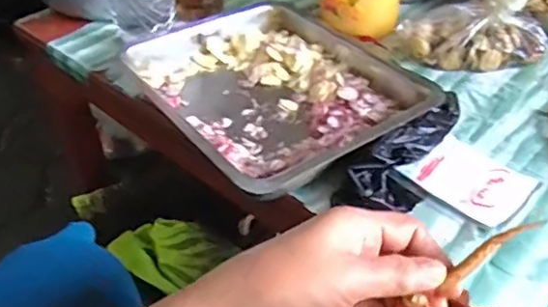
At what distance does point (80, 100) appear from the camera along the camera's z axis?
3.697 ft

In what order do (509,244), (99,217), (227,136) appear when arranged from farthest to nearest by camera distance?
(99,217) > (227,136) > (509,244)

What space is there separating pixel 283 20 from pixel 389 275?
1.875ft

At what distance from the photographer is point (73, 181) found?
42.61 inches

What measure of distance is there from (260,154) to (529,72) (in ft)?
1.245

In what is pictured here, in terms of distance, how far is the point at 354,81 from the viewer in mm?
692

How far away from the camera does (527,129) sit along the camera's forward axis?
650 mm

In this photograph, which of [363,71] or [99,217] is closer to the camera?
[363,71]

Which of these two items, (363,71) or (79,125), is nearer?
(363,71)

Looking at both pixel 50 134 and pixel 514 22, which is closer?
pixel 514 22

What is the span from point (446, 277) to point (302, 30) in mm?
547

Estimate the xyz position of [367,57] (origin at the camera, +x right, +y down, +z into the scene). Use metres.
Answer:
(0.119, -0.122, 0.727)

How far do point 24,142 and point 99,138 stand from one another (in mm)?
168

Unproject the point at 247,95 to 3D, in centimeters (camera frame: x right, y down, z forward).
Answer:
(-3.2, -7.3, 71.3)

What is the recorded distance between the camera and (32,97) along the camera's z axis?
4.156 feet

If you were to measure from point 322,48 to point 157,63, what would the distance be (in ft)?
0.700

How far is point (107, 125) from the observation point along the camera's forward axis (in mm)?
1108

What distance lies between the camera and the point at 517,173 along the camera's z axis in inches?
22.92

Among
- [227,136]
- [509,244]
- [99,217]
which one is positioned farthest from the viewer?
[99,217]

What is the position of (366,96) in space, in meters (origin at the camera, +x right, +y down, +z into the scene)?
(0.109, -0.067, 0.671)

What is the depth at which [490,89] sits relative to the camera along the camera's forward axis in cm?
71.3

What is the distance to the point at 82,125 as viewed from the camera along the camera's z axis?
1120 millimetres

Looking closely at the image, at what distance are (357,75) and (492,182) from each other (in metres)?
0.218
